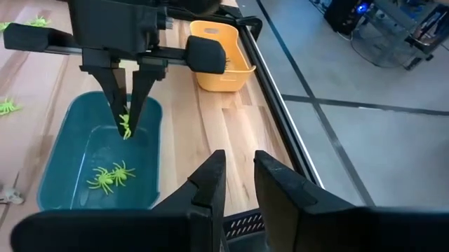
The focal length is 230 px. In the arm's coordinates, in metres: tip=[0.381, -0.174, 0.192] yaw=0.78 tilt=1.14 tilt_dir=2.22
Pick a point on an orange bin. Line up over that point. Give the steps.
Orange bin: at (226, 82)
Going straight down, the gripper lands: below the image
Error right in the image ~ 0.036 m
Error up in the image ~ 0.268 m
Image right, in the arm's axes = (cos(yaw), sin(yaw)) = (cos(0.78), sin(0.78)) = (0.711, 0.703)
Image up, in the arm's axes = (-sin(yaw), cos(yaw)) = (-0.703, 0.711)
Move = error right * image right + error up * image up = 0.036 * (0.711, 0.703) + 0.268 * (-0.703, 0.711) = (-0.163, 0.216) m
New position = tip + move = (0.381, -0.174) + (-0.163, 0.216) = (0.218, 0.042) m
Length of the move = sqrt((-0.163)**2 + 0.216**2) = 0.271 m
Lined up to begin with (within 0.02 m)? 0.271 >= 0.02, so no
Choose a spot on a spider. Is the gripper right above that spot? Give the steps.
Spider: at (103, 179)
Going straight down, the gripper lands: below the image
Error right in the image ~ -0.106 m
Error up in the image ~ 0.074 m
Image right, in the arm's axes = (cos(yaw), sin(yaw)) = (cos(0.78), sin(0.78)) = (0.711, 0.703)
Image up, in the arm's axes = (-sin(yaw), cos(yaw)) = (-0.703, 0.711)
Move = error right * image right + error up * image up = -0.106 * (0.711, 0.703) + 0.074 * (-0.703, 0.711) = (-0.127, -0.022) m
New position = tip + move = (0.381, -0.174) + (-0.127, -0.022) = (0.254, -0.196) m
Length of the move = sqrt((-0.127)**2 + (-0.022)**2) = 0.129 m
Lined up (within 0.02 m)? 0.129 >= 0.02, so no
